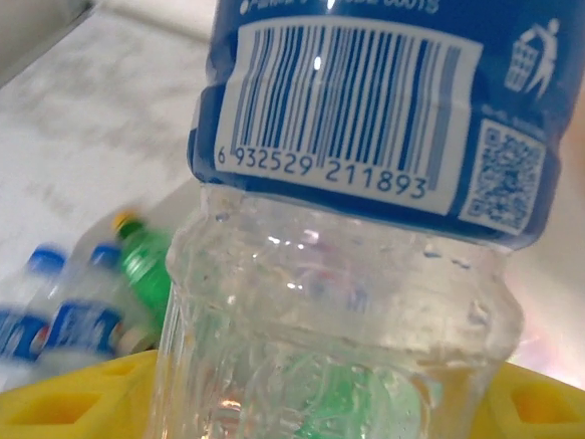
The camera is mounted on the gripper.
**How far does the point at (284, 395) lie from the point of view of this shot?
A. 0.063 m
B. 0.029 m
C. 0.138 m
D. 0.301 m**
A

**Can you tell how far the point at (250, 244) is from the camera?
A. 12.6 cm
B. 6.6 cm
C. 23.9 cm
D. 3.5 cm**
B

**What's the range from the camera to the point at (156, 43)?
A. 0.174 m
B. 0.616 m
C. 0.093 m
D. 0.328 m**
B

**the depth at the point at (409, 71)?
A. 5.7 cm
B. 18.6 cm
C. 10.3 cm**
A

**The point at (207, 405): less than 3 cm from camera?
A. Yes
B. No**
B

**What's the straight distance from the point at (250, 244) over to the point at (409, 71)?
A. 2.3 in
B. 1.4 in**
B

